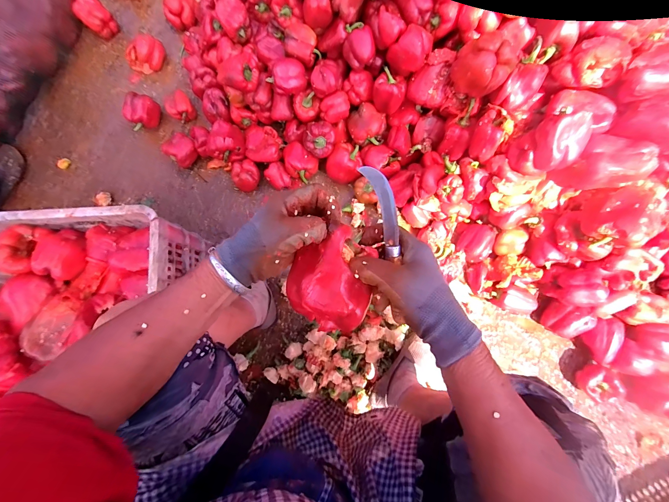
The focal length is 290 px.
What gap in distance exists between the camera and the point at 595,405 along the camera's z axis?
736 millimetres

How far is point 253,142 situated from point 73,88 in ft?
2.288

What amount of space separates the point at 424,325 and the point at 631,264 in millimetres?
690

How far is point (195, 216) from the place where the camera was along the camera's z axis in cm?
85.0

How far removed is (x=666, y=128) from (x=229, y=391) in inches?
33.37

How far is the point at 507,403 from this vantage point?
0.799 feet

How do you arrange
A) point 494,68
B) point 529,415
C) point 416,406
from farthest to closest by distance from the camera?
1. point 494,68
2. point 416,406
3. point 529,415

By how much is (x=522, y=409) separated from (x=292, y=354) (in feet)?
1.849

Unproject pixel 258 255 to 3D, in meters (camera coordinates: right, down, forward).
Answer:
(-0.078, 0.005, 0.293)

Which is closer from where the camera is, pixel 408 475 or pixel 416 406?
pixel 408 475

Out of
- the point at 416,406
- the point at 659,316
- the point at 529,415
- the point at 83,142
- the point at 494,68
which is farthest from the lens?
the point at 83,142

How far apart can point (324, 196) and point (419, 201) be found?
50.4 centimetres

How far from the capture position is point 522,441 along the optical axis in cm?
22.7

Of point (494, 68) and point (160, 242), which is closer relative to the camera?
point (160, 242)

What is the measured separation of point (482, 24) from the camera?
1.954 feet

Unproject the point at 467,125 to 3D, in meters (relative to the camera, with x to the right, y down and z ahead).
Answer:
(0.322, -0.304, 0.690)

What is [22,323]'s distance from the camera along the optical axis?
1.740ft

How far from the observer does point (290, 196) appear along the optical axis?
310mm

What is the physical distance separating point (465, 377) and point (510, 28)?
2.312 feet

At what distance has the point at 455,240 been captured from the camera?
2.633 feet

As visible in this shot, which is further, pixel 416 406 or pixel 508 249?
pixel 508 249

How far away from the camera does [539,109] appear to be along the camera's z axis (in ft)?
2.075

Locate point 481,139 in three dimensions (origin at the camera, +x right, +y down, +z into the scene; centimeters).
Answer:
(33.3, -25.3, 65.0)
